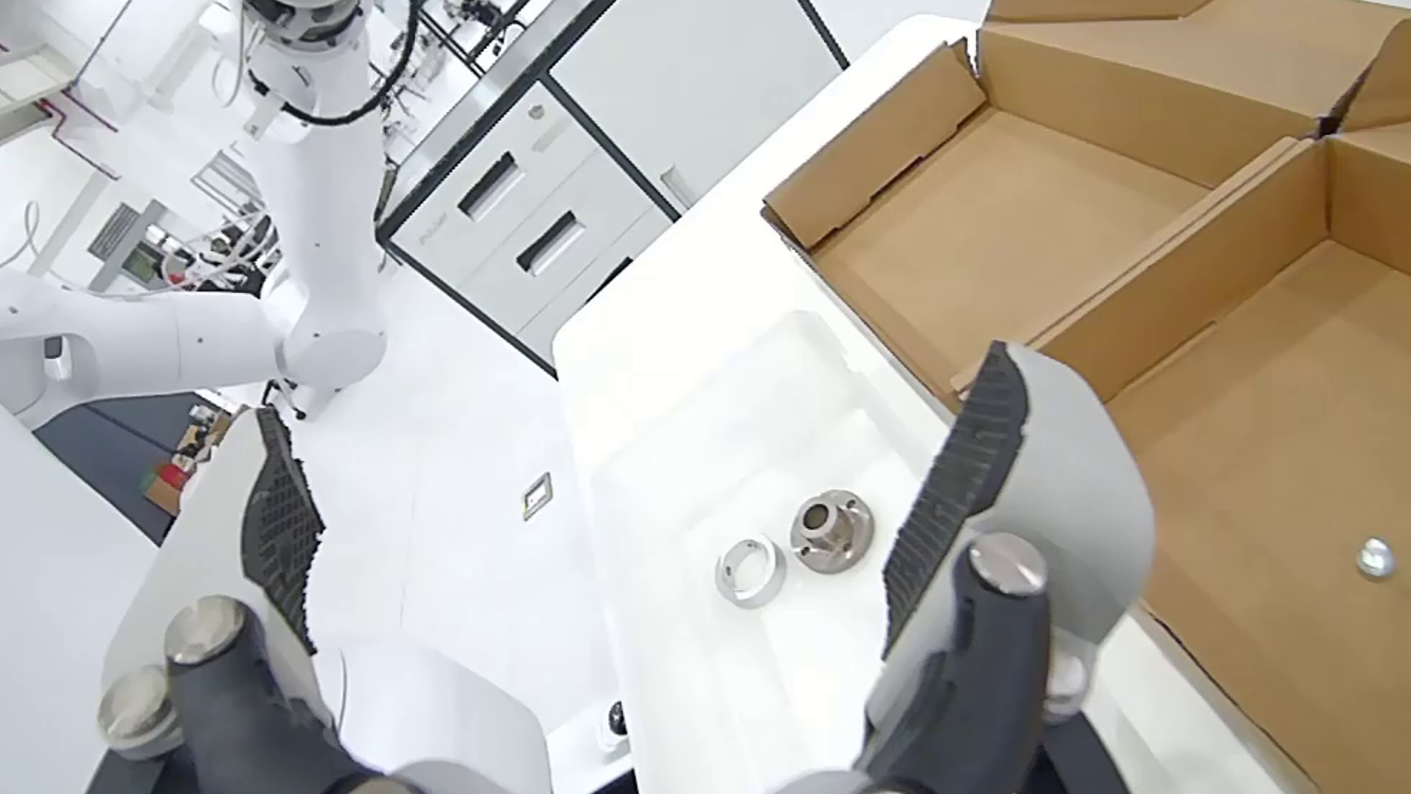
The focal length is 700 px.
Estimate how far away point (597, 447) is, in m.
0.711
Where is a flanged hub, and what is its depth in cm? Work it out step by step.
Pixel: (831, 531)
Endpoints: (800, 562), (861, 501)
Span in pixels = sqrt((861 - 800)**2 + (562 - 501)**2) = 86 px
Real span ~ 5.5 cm
Distance from the camera = focal length * real span / span in pixels = 700 * 5.5 / 86 = 44.8 cm
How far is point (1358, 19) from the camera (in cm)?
45.9
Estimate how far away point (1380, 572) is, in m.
0.248
